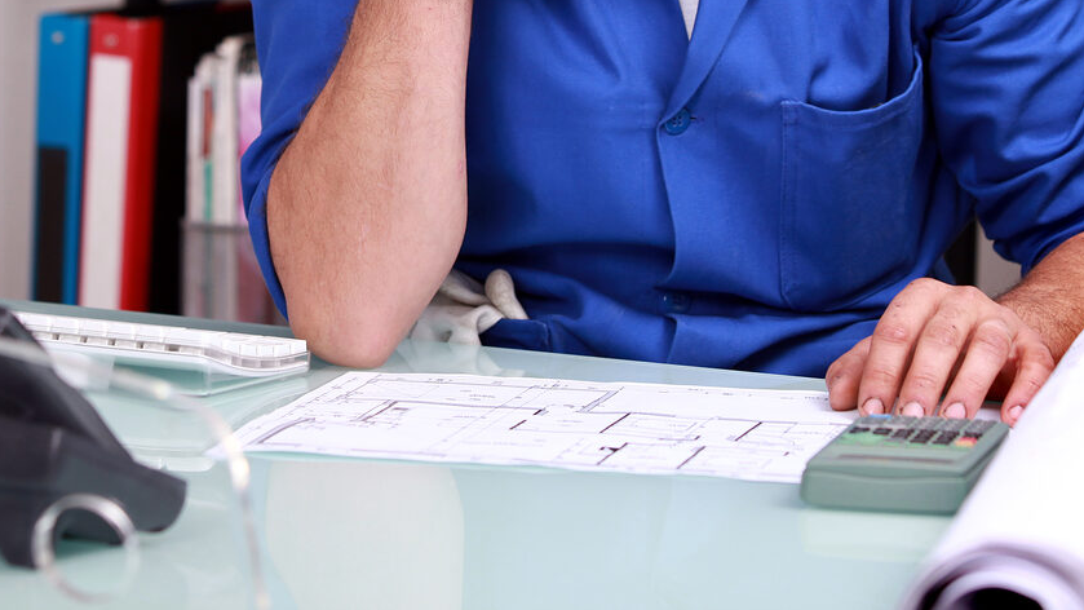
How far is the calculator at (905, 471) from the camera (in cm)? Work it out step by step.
Edge pixels: (808, 460), (985, 467)
True size ≈ 8.7 cm
Size in the image = √((985 - 808)² + (467 - 460)²) = 177 px
Focal length ≈ 4580 px
Distance = focal length × true size / size in the image = 4580 × 8.7 / 177 = 225.1 cm
